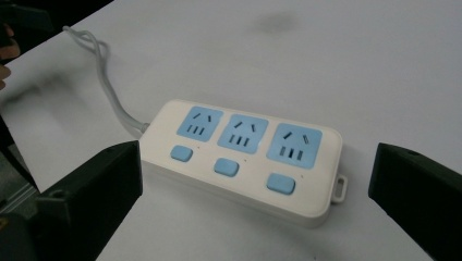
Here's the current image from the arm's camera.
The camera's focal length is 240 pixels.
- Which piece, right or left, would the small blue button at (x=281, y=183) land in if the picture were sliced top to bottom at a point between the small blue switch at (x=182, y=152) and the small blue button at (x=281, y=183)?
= right
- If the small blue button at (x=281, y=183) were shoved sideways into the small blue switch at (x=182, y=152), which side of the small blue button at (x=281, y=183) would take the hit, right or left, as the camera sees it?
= left
